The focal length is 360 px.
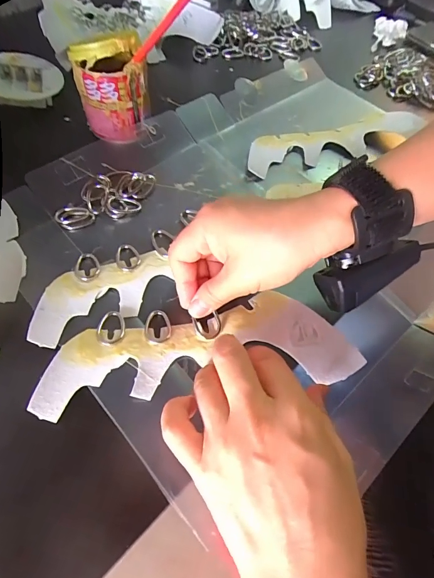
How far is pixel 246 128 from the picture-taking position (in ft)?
1.32

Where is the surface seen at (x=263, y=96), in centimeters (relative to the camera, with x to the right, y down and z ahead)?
(5.5, -22.6, 42.3)

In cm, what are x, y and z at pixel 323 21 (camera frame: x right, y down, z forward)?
(17.1, -42.9, 58.0)

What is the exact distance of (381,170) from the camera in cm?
20.5

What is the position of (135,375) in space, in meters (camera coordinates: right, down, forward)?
(-0.054, 0.058, 0.241)

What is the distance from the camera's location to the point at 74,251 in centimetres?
30.1

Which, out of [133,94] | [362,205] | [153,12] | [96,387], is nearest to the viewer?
[362,205]

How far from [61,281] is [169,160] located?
16.9 centimetres

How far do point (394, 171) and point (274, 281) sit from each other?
0.09 meters

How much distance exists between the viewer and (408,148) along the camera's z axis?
8.28 inches

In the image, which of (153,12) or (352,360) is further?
(153,12)

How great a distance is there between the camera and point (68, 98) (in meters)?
0.41

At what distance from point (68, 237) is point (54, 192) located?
1.84 inches

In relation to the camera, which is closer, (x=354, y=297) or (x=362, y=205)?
(x=362, y=205)

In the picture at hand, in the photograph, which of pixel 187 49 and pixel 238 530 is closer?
pixel 238 530

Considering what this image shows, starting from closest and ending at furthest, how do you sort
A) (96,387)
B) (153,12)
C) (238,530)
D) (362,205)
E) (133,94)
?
1. (238,530)
2. (362,205)
3. (96,387)
4. (133,94)
5. (153,12)

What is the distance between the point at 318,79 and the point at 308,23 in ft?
0.53

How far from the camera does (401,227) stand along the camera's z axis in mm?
206

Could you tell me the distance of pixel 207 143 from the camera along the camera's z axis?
0.38 metres

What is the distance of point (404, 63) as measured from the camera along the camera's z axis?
0.48m

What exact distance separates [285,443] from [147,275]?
6.68 inches

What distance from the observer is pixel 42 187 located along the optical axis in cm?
31.9

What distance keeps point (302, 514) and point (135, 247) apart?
226 mm
